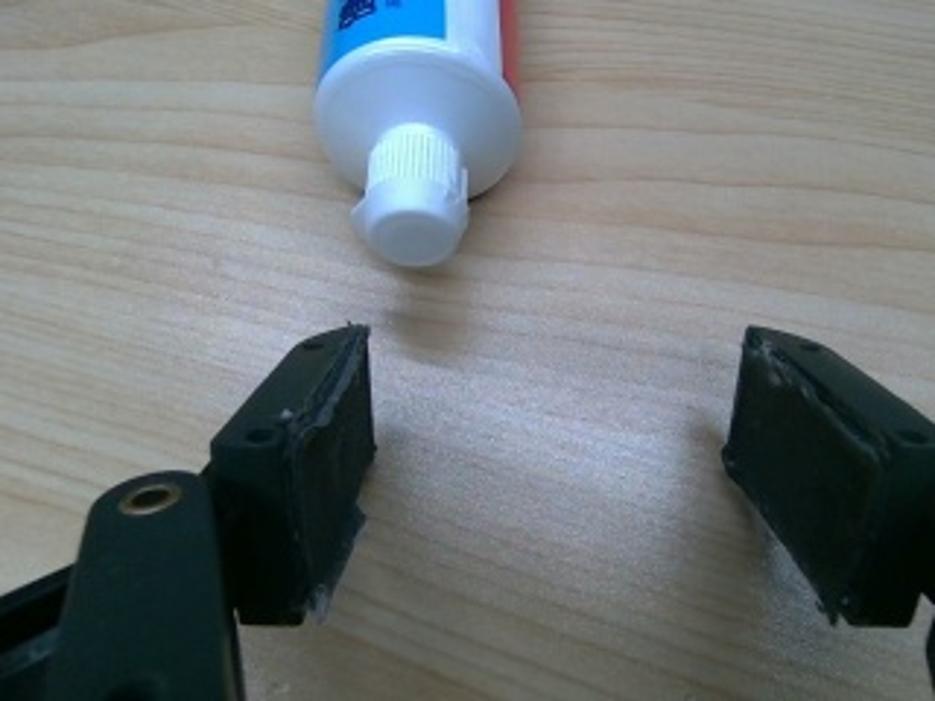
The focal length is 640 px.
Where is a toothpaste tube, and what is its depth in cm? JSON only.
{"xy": [416, 100], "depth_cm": 10.6}
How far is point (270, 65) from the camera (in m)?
0.155
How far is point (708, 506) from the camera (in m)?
0.105
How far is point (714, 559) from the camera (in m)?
0.101
